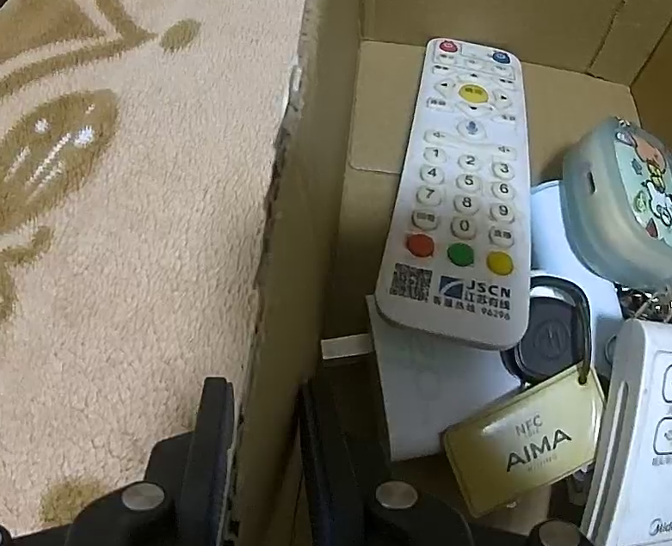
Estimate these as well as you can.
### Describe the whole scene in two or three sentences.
An open cardboard box on the right holds a white remote with number keys, part of another white remote, a black fob with a gold tag, and a translucent case with a cartoon print. To the left of the box is a soft, cream-colored fabric with a brown pattern. The dark fingers of a gripper reach in from the bottom, one on each side of the box wall.

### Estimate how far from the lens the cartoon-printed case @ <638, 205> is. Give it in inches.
5.5 inches

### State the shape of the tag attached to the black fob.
Rectangular with rounded corners

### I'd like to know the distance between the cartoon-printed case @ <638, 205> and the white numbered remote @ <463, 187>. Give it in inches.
2.2 inches

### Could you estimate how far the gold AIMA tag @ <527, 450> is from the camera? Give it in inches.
5.5 inches

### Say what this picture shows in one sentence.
A black gripper is positioned over the edge of a cardboard box that holds remotes, a tag and other small items, beside a patterned tan fabric surface.

